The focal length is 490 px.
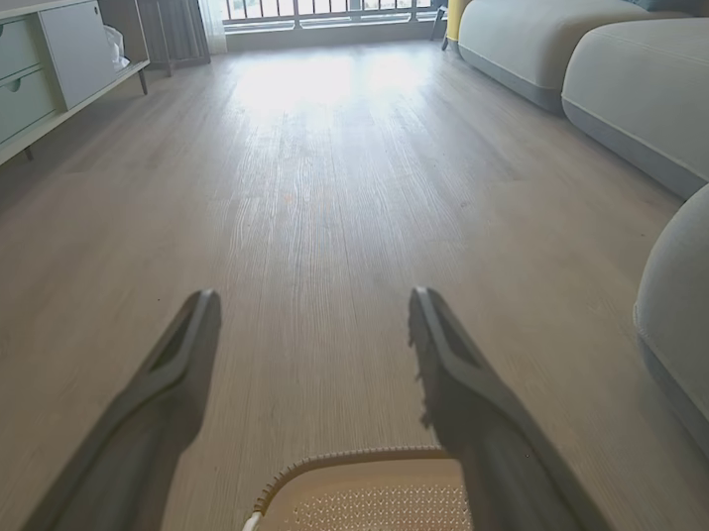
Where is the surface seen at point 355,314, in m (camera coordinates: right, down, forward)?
(0.001, 0.088, 0.890)

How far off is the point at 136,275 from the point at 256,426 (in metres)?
0.494

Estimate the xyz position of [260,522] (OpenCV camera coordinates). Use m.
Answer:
(-0.082, 0.222, 0.424)

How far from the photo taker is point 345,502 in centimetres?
50.1

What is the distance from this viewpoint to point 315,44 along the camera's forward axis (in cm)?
318.8

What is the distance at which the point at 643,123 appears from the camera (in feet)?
4.045

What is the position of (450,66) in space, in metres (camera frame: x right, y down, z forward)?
(0.486, -1.011, 2.459)

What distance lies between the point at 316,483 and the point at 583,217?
943 mm

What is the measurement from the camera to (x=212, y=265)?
103.4 centimetres

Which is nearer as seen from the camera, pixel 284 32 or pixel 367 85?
pixel 367 85

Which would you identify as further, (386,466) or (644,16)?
(644,16)

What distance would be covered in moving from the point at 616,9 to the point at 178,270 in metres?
1.601

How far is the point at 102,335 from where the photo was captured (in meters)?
0.857

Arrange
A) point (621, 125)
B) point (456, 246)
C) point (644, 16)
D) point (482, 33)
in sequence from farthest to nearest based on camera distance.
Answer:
point (482, 33) → point (644, 16) → point (621, 125) → point (456, 246)

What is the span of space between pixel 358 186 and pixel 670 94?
2.529 ft

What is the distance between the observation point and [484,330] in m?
0.845

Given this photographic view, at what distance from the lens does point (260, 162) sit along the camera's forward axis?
4.958 feet

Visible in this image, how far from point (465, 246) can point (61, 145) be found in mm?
1537

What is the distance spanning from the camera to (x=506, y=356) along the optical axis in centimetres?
79.3

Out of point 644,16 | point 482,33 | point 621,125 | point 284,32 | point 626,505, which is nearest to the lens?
point 626,505

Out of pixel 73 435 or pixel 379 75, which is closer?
pixel 73 435

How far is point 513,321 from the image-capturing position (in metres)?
0.863

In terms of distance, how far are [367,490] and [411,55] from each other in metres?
2.689
